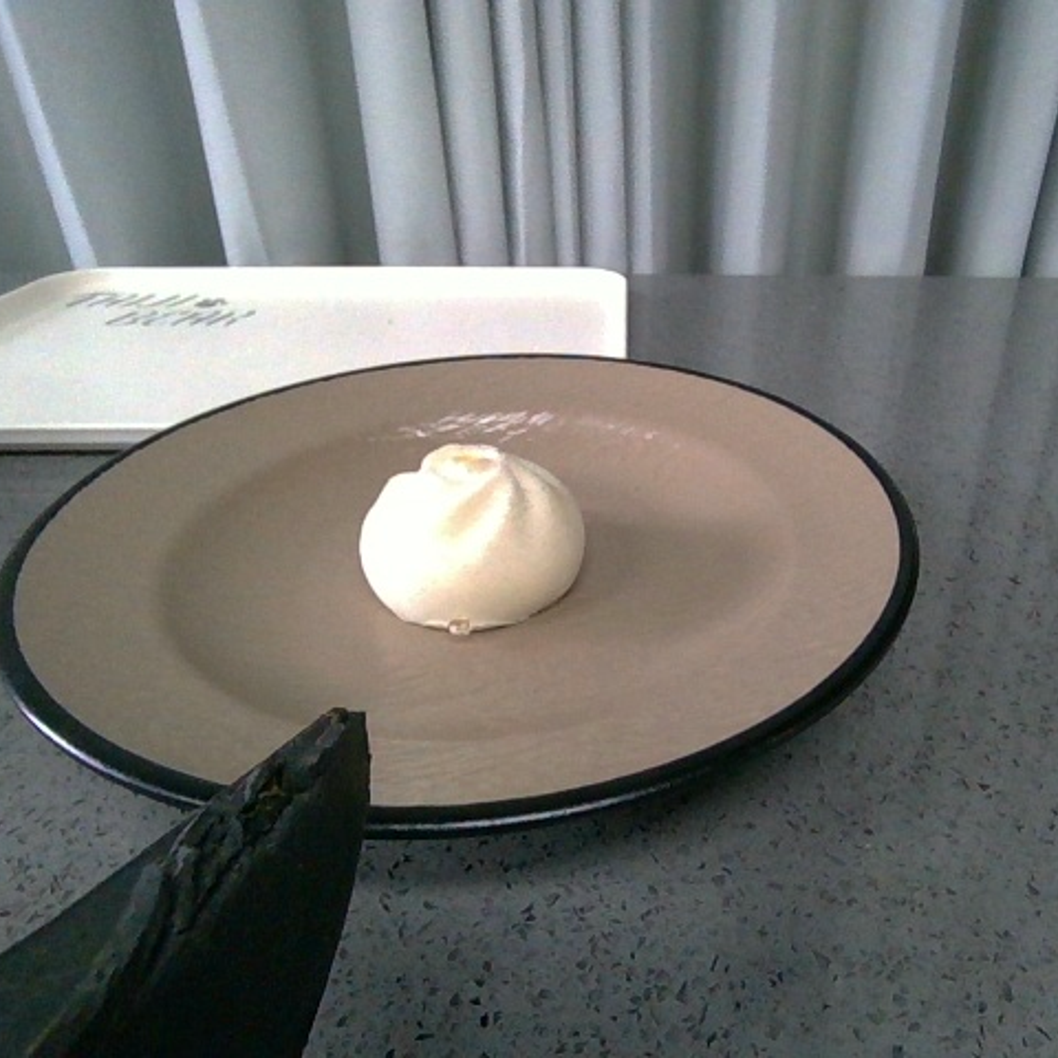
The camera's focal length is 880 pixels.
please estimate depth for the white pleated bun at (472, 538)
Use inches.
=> 8.6 inches
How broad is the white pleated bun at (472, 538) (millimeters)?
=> 59 millimeters
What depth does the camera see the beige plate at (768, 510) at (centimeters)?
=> 26.0 centimeters
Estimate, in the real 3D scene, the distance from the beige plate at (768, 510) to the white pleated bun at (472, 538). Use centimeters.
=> 9.0 centimeters
